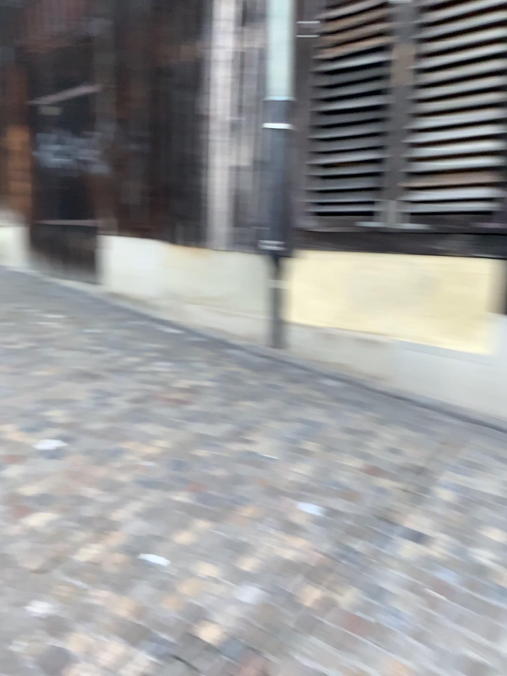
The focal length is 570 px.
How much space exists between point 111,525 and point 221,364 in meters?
2.19

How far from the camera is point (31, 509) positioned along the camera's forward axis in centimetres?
228

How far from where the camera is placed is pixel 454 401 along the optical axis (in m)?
3.81

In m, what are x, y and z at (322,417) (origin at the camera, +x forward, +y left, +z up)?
(3.49, -0.43, -0.53)

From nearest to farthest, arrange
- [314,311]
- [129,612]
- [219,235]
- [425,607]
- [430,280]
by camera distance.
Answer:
[129,612], [425,607], [430,280], [314,311], [219,235]

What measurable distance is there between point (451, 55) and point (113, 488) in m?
3.23

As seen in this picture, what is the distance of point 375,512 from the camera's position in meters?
2.48

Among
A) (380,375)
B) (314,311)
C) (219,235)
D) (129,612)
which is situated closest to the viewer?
(129,612)

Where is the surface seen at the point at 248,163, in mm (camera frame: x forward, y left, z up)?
(4734, 36, 1390)

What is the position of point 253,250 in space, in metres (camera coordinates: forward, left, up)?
(4.78, -0.01, 0.67)

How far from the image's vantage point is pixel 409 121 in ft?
12.4

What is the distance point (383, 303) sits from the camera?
13.4 ft

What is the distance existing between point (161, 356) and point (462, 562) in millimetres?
2766

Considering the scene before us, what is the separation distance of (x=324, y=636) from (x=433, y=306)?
2543mm

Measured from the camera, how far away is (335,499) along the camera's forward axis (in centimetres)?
257

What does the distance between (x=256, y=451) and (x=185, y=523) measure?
2.47 feet

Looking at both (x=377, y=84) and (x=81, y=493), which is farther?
(x=377, y=84)

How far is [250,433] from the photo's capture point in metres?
3.19

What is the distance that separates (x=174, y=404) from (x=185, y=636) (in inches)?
73.2

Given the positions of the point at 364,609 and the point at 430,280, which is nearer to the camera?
the point at 364,609

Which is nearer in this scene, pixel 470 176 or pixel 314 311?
pixel 470 176

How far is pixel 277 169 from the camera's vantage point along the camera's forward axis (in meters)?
4.58

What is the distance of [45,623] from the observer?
5.71 ft
